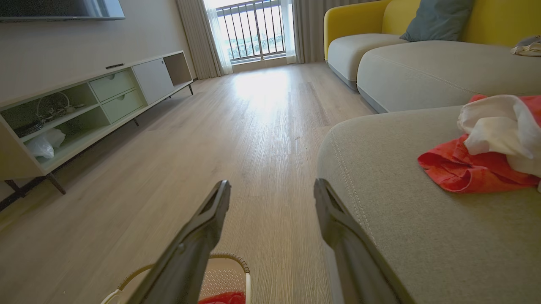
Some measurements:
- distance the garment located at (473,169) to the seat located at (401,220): 0.3 ft
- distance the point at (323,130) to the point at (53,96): 5.2 ft
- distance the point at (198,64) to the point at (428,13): 9.9 ft
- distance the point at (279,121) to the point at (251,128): 0.6 ft
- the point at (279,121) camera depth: 4.7 ft
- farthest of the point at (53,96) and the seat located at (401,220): The point at (53,96)
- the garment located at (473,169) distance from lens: 0.8 ft
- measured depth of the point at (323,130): 4.0 ft
